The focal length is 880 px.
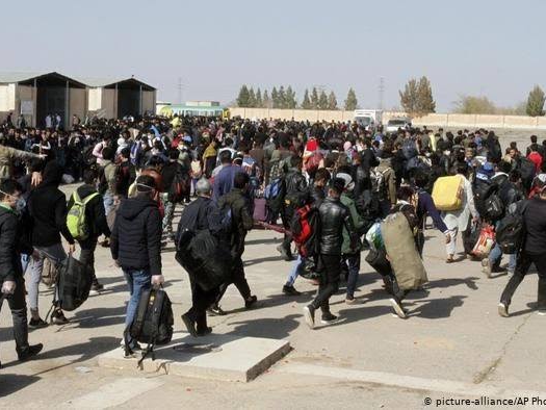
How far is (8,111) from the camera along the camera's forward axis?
1663 inches

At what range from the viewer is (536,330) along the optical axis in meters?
9.42

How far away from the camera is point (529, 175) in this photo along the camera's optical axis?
17.3m

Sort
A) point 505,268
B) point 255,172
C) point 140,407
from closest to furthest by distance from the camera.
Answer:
point 140,407, point 505,268, point 255,172

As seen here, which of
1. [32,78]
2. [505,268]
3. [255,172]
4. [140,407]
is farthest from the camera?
[32,78]

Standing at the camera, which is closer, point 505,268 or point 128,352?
point 128,352

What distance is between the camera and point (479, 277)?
12.5 meters

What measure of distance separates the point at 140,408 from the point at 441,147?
17.1 m

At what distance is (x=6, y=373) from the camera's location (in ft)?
25.3

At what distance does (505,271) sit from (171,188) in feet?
17.5

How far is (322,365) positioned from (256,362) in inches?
27.5

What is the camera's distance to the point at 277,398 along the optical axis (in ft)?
23.2

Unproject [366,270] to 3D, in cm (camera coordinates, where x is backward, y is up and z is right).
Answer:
(-1311, -97, 139)

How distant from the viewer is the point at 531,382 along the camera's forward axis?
7.56 metres

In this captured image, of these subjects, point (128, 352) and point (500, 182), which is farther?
point (500, 182)

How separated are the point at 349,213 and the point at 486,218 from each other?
439 centimetres

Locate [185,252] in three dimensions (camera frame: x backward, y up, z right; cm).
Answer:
(-835, -45, -83)

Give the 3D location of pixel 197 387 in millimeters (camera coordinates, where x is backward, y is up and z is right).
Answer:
(-7325, -1520, -632)

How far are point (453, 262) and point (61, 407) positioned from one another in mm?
8300

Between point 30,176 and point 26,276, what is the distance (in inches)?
158

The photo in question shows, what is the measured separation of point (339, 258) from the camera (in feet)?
30.7

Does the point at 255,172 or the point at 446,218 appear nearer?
the point at 446,218

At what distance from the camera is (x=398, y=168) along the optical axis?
17.5 meters
